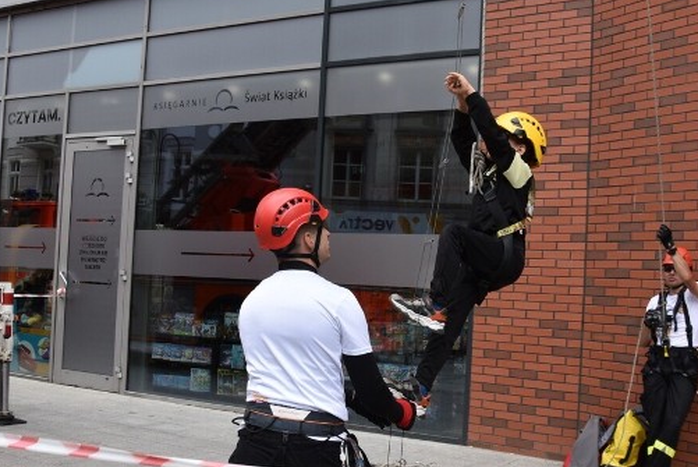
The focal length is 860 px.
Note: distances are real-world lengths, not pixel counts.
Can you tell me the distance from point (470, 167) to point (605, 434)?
341cm

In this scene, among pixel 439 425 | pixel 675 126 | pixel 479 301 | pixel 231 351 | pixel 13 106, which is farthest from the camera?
pixel 13 106

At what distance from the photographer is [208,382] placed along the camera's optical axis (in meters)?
9.75

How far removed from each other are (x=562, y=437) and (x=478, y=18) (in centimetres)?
390

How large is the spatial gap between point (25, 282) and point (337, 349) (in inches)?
367

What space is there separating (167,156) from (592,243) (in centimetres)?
524

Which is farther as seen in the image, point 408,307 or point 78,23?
point 78,23

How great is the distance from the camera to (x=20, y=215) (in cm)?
1154

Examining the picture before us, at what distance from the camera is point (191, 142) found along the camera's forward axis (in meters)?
10.0

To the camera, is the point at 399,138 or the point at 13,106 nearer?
the point at 399,138

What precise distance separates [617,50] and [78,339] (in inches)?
284

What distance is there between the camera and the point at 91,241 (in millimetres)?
10743

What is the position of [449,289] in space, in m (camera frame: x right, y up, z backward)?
(0.49, -0.27, -4.15)

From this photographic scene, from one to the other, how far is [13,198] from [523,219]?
9263 mm

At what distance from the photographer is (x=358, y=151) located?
345 inches

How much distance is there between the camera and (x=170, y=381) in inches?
395

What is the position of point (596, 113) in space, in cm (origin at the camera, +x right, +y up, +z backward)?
(213, 103, -735)

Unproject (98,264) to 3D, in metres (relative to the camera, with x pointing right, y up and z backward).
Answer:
(-3.10, -0.38, -10.64)

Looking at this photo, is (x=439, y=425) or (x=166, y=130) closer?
(x=439, y=425)

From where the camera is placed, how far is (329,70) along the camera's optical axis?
8996 mm

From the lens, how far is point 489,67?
788cm

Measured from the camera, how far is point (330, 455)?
2940 millimetres

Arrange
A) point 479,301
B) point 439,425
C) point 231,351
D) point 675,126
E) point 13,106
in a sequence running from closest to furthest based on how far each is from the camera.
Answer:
point 479,301, point 675,126, point 439,425, point 231,351, point 13,106
